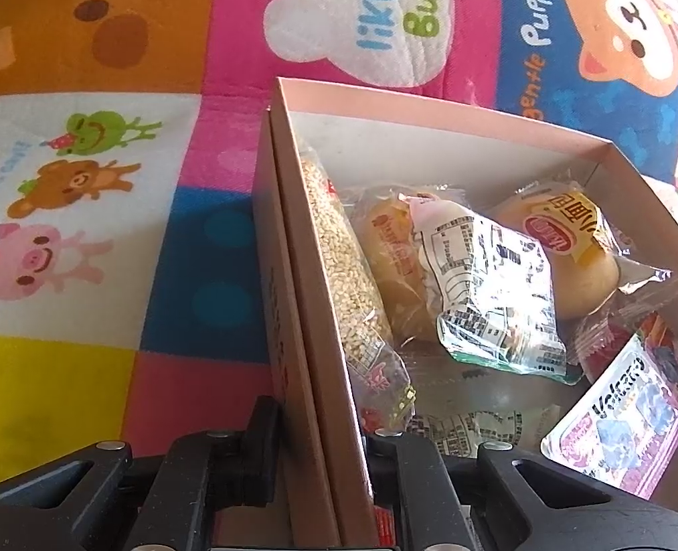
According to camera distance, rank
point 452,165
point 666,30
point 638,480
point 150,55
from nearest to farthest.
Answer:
point 638,480
point 452,165
point 150,55
point 666,30

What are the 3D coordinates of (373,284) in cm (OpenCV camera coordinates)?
(1.2, 0.3, 16.9)

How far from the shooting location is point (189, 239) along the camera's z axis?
0.214 meters

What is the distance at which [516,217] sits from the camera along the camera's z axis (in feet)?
0.745

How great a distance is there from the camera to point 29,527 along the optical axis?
56 mm

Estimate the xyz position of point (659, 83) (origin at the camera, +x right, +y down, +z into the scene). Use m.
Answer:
(0.281, -0.167, 0.347)

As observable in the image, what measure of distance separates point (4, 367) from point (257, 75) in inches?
9.08

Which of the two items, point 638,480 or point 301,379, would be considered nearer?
point 301,379

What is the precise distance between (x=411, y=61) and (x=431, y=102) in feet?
0.374

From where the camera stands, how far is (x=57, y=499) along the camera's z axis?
6.9 centimetres

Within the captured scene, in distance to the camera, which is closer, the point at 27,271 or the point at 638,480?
the point at 638,480

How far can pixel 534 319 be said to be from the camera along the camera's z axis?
0.569ft

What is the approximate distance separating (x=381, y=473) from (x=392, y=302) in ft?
0.277

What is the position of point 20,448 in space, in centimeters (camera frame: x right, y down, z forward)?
(-10.4, 5.6, 13.3)

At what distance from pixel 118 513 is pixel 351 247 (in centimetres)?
12.1

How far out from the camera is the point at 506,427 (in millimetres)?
156

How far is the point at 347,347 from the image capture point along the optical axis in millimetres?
140

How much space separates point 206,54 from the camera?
0.288 metres

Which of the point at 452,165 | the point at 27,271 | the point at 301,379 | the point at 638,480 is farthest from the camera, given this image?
the point at 452,165

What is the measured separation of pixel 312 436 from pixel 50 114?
0.279 meters

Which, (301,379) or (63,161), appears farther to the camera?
(63,161)

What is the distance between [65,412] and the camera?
0.481 feet

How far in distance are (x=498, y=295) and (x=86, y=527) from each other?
0.145 m
